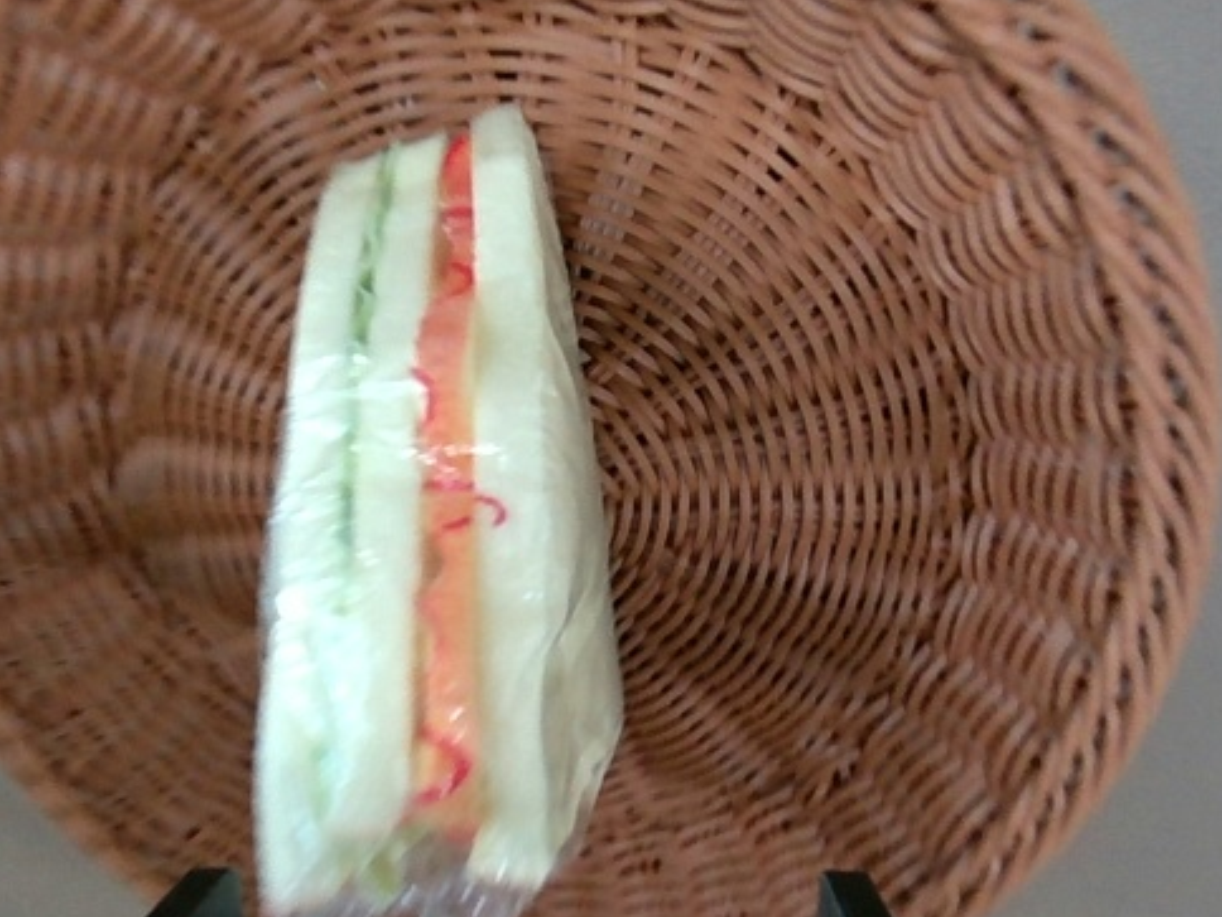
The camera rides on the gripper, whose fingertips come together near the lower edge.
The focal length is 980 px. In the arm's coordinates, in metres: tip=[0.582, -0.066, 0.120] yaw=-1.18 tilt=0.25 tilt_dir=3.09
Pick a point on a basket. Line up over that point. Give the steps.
Basket: at (902, 380)
Spot straight below the gripper: (537, 885)
Gap right in the image ~ 0.071 m
Gap up in the image ~ 0.063 m
Image right, in the arm's axes = (cos(yaw), sin(yaw)) = (cos(-1.18), sin(-1.18)) = (0.381, -0.925)
Image up, in the arm's axes = (-sin(yaw), cos(yaw)) = (0.925, 0.381)
Move = gap right * image right + gap up * image up = 0.071 * (0.381, -0.925) + 0.063 * (0.925, 0.381) = (0.085, -0.042) m
Target = tip + move = (0.582, -0.066) + (0.085, -0.042) = (0.667, -0.108) m
Length of the move = sqrt(0.085**2 + (-0.042)**2) = 0.095 m
Lined up before the move (within 0.02 m)? 0.095 >= 0.02, so no
